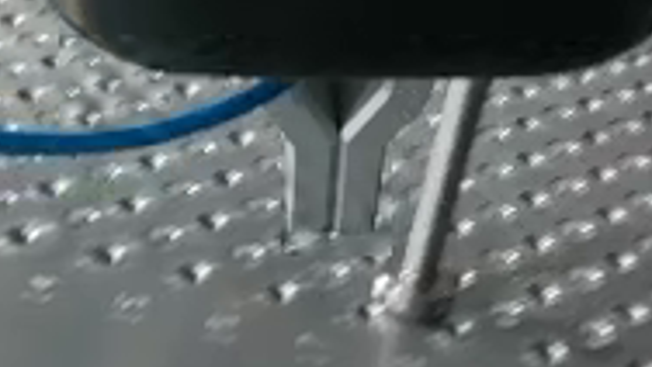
the surface at column 577, row 223 minus the surface at column 445, row 174 depth (metres) ... 0.060
the surface at column 542, row 105 minus the surface at column 32, row 119 depth (metres) ... 0.052
measured distance the surface at column 577, row 223 to the surface at column 143, row 226 (metres) ... 0.114
the surface at column 428, row 296 distance to camera (metres) ... 0.245
the surface at column 143, row 226 distance to camera (metres) ... 0.252
range the surface at column 32, row 119 to the surface at column 428, row 296 (metres) ... 0.116
depth at the surface at column 442, row 223 (metres) ... 0.232
the surface at column 445, row 174 ↔ the surface at column 542, row 105 distance (metres) ... 0.117
